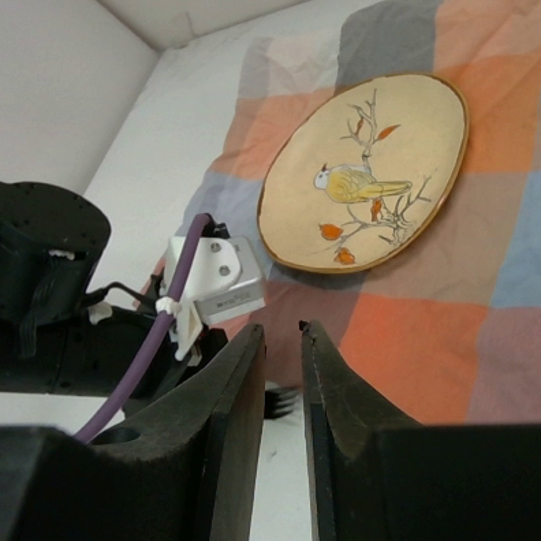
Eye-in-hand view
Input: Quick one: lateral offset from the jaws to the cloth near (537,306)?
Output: right: 14.1 cm
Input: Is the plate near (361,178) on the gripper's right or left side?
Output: right
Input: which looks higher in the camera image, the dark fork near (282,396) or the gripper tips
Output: the gripper tips
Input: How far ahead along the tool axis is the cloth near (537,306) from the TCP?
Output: 9.7 cm
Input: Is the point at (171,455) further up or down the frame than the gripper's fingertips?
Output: down
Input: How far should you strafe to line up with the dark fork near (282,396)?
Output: left: 0.9 cm
